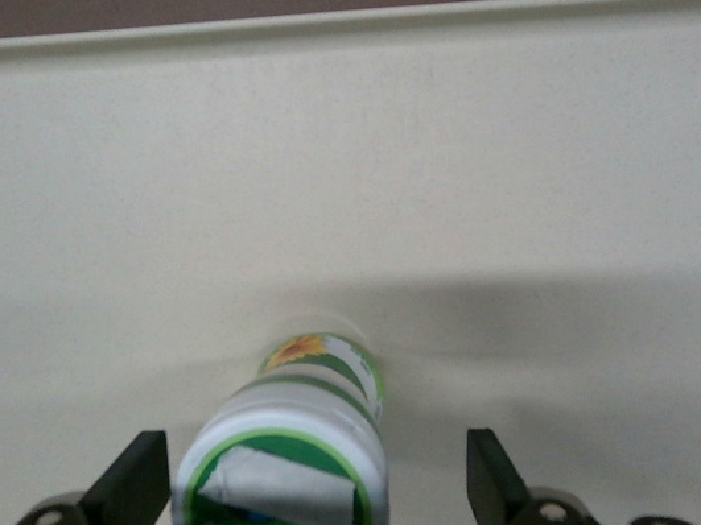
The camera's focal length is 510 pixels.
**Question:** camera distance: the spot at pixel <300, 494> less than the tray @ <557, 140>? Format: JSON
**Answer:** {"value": true}

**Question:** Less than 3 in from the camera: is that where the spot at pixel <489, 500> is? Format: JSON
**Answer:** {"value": false}

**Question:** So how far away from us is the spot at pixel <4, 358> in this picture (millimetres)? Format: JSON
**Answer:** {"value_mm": 212}

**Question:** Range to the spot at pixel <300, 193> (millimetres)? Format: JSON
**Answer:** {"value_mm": 199}

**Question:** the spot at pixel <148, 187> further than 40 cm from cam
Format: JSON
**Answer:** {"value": false}

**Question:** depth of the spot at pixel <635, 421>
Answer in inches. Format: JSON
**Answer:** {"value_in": 7.9}

